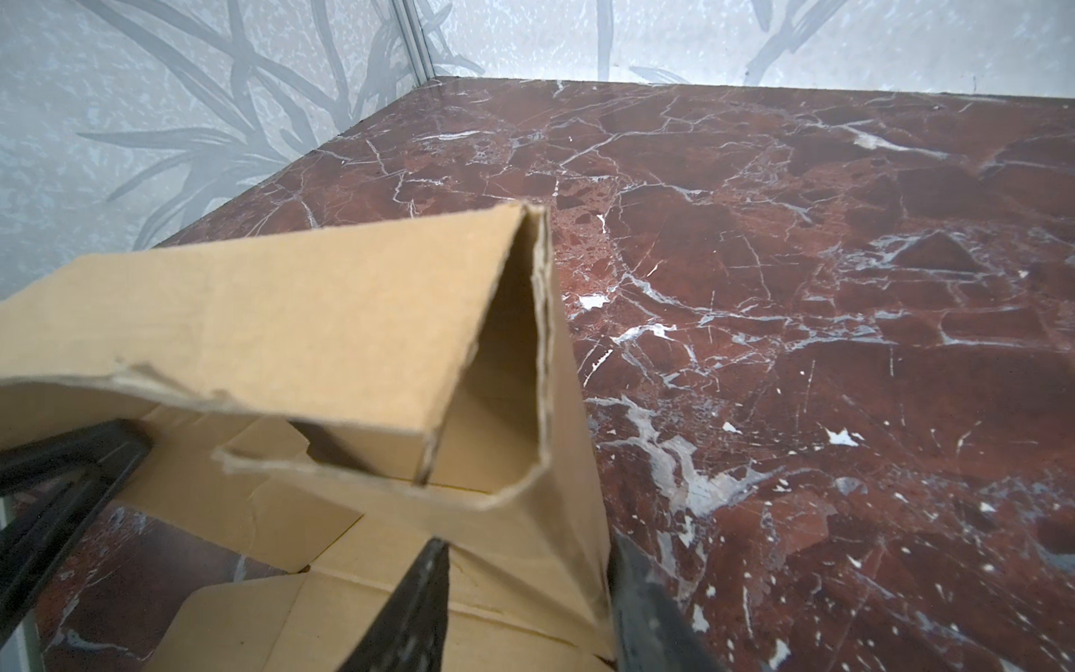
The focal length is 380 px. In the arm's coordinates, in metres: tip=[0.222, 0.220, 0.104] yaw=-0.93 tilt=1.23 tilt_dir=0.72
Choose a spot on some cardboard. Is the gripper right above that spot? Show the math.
Cardboard: at (330, 367)
Where the gripper would land: (519, 555)
Error right in the image ≈ -0.014 m
Error up in the image ≈ 0.007 m
Image right, in the arm's axes = (cos(yaw), sin(yaw)) = (cos(-0.93), sin(-0.93)) = (0.598, -0.802)
Image up, in the arm's axes = (-sin(yaw), cos(yaw)) = (0.802, 0.598)
Move = error right × image right + error up × image up = -0.014 × (0.598, -0.802) + 0.007 × (0.802, 0.598) = (-0.003, 0.015) m
Target = tip + move = (0.222, 0.220) + (-0.003, 0.015) = (0.219, 0.235) m
Length of the move = √((-0.003)² + 0.015²) = 0.015 m
Lined up (within 0.02 m)? 0.015 < 0.02, so yes
